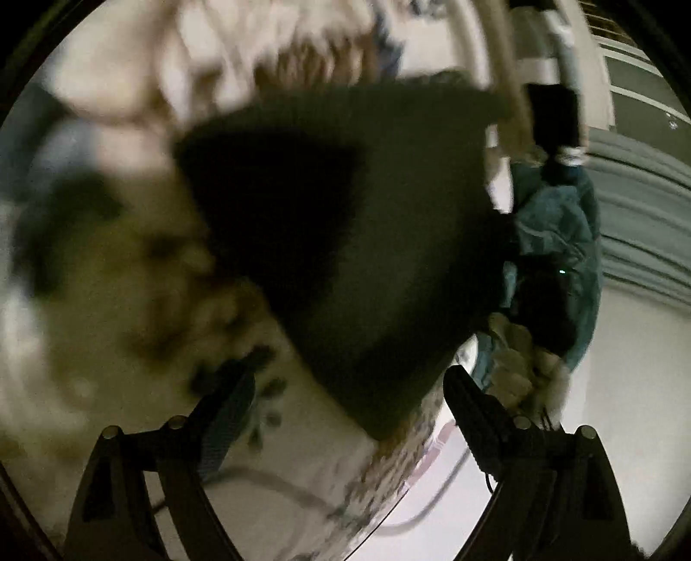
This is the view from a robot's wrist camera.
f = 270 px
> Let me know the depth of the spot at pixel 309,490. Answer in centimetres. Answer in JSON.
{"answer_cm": 19.1}
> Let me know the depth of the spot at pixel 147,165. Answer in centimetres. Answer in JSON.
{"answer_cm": 7.5}
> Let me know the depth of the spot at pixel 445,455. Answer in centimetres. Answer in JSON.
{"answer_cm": 60.4}
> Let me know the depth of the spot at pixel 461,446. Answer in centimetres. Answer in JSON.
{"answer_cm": 61.4}
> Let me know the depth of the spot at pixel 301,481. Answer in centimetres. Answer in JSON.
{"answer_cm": 17.9}
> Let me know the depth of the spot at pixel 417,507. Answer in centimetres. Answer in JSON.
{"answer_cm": 50.4}
